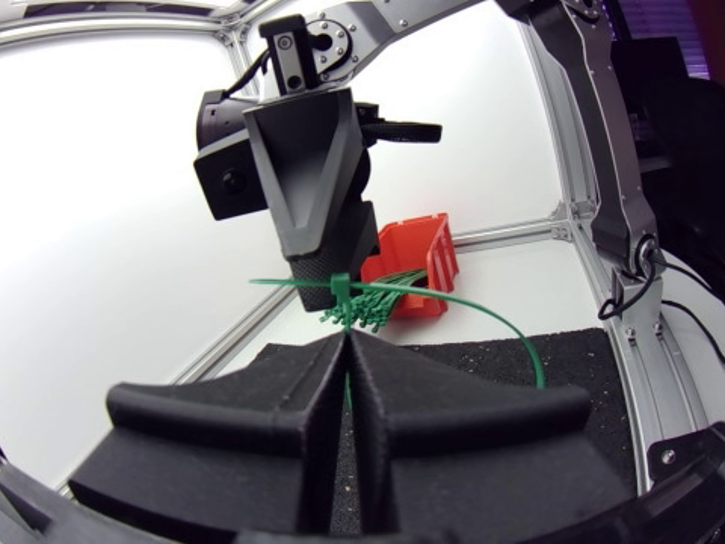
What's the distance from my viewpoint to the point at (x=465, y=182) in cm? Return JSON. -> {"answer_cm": 74.5}
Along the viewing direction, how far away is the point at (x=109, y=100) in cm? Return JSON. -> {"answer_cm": 46.9}
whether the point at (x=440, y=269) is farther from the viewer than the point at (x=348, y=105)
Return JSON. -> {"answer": true}
